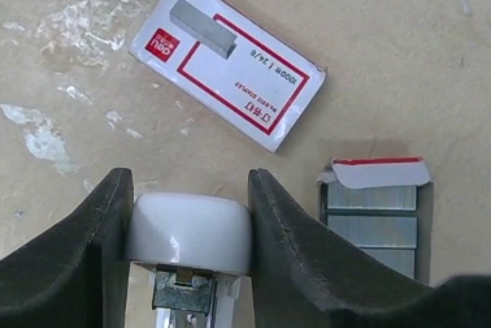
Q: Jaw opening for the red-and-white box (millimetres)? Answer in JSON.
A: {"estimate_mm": 35}
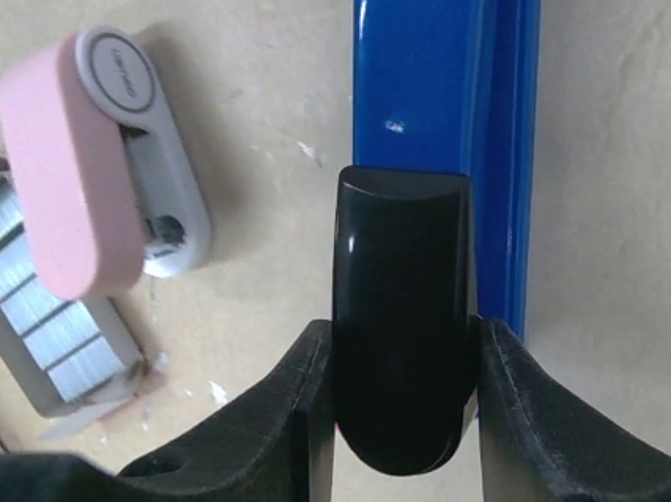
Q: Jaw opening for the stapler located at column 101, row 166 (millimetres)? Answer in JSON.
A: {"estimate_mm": 39}
